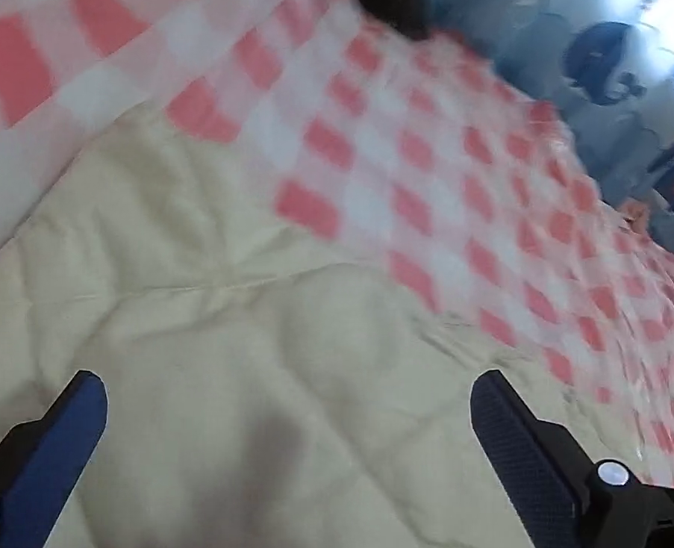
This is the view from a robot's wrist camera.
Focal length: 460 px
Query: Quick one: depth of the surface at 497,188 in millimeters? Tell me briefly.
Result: Approximately 589mm.
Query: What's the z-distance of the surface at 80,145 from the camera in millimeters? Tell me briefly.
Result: 204mm from the camera.
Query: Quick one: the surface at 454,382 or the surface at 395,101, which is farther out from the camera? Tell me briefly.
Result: The surface at 395,101, it's more distant.
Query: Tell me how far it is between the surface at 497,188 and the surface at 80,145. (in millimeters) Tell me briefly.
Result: approx 520mm
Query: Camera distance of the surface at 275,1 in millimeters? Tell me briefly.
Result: That's 405mm.
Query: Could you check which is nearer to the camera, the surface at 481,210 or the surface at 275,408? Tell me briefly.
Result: The surface at 275,408 is in front.
